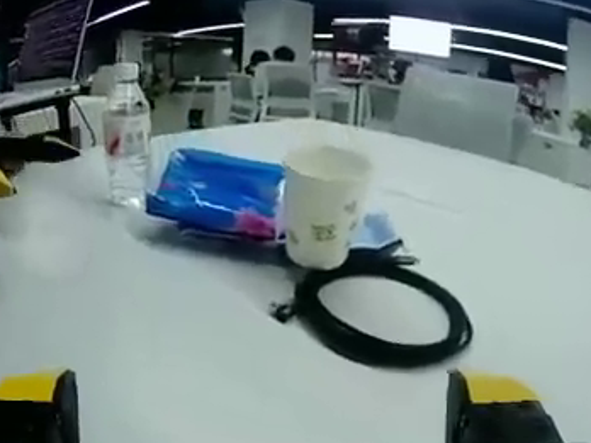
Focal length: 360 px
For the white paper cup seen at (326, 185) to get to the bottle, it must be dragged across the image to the left.
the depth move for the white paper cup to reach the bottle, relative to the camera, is farther
